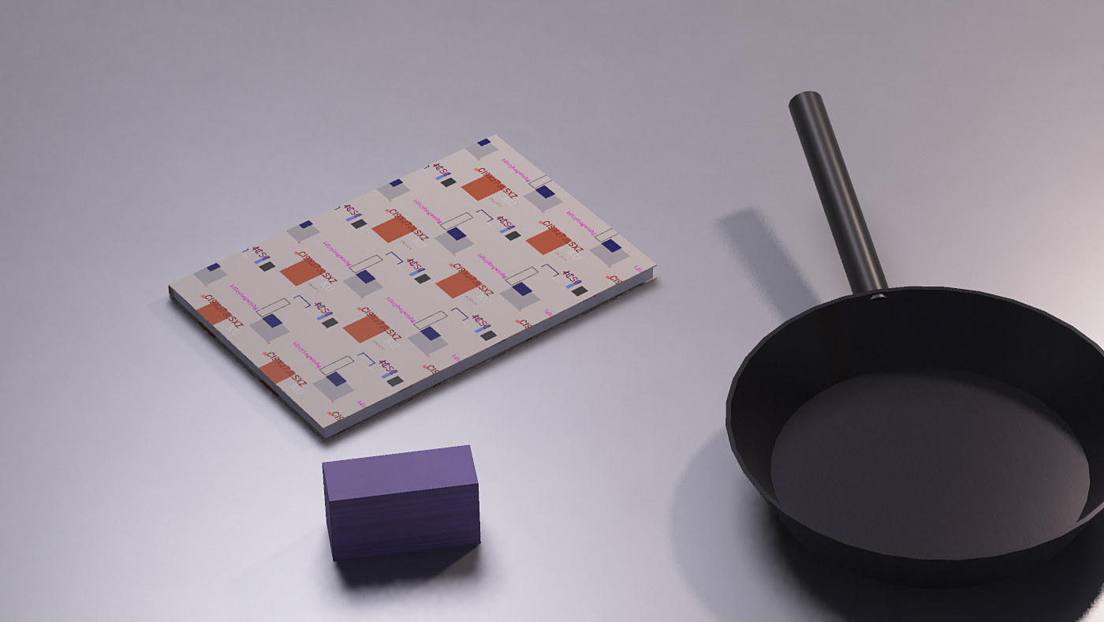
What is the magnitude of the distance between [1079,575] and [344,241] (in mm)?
523

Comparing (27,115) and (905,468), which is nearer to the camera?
(905,468)

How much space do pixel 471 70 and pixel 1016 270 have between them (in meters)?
0.406

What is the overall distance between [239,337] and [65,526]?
18.1 cm

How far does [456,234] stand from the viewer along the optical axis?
245.9cm

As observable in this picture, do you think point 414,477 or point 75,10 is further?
point 75,10

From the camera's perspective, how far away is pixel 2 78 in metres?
2.614

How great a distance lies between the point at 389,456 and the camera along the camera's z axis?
224.5 centimetres

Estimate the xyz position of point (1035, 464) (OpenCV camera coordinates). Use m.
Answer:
(0.282, 0.090, 2.295)

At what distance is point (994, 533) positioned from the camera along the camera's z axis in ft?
7.381

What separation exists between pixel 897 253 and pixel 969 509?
0.796 feet

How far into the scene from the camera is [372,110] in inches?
101.56

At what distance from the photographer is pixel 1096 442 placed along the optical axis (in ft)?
7.526

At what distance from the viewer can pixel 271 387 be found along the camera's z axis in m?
2.364

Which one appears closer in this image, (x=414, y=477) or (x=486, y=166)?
(x=414, y=477)

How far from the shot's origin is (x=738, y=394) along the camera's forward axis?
229.1 cm

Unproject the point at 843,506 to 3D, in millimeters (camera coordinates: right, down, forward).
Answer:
(169, 113, 2270)
